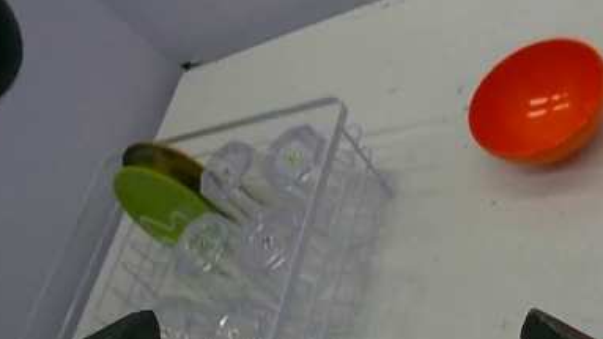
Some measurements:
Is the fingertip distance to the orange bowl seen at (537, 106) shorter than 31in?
Yes
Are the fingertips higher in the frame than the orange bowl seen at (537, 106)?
No
